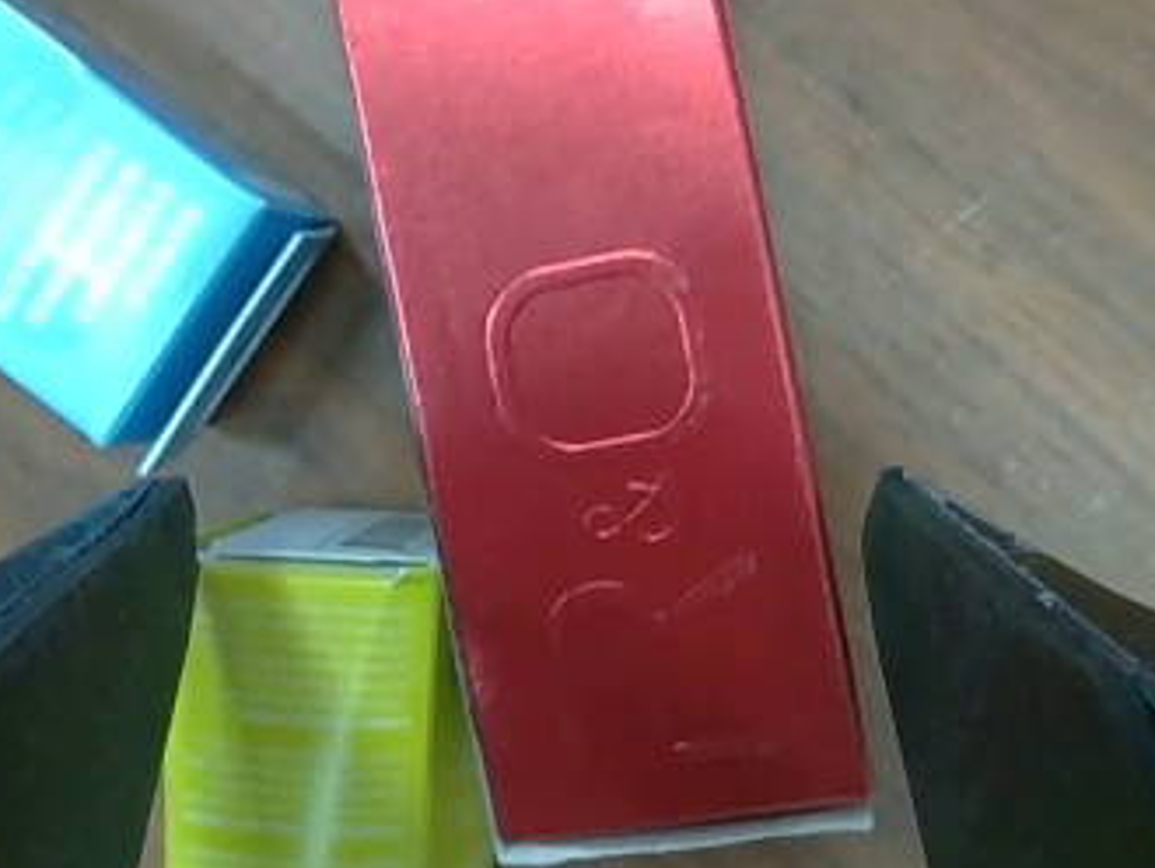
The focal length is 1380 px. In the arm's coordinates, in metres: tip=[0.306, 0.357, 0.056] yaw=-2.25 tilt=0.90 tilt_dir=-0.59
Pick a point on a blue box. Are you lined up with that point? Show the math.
Blue box: at (85, 236)
Spot straight below the gripper: (525, 509)
Gap right in the image ~ -0.054 m
Gap up in the image ~ 0.031 m
Image right, in the arm's axes = (cos(yaw), sin(yaw)) = (cos(-2.25), sin(-2.25)) = (-0.628, -0.778)
Image up, in the arm's axes = (-sin(yaw), cos(yaw)) = (0.778, -0.628)
Move = gap right * image right + gap up * image up = -0.054 * (-0.628, -0.778) + 0.031 * (0.778, -0.628) = (0.058, 0.023) m
New position = tip + move = (0.306, 0.357) + (0.058, 0.023) = (0.364, 0.380) m
Length of the move = sqrt(0.058**2 + 0.023**2) = 0.062 m
Lined up (within 0.02 m)? 0.062 >= 0.02, so no
